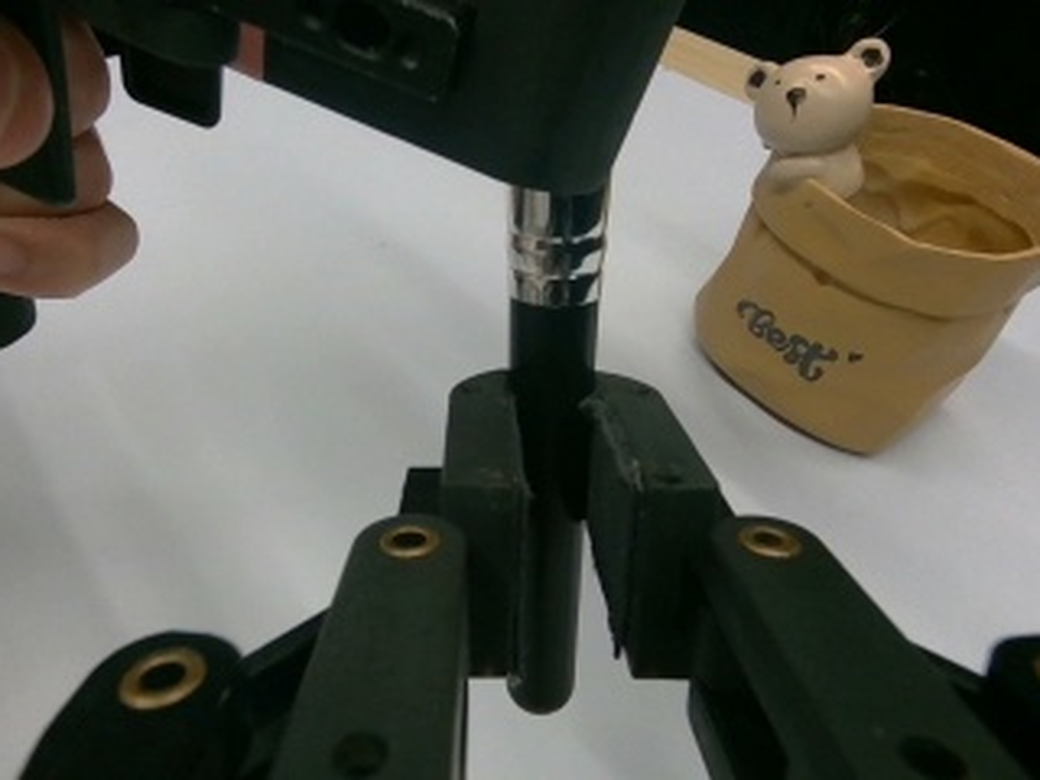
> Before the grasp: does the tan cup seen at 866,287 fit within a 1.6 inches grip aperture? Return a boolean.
False
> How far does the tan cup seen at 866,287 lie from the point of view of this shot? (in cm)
I'd estimate 17.8 centimeters.
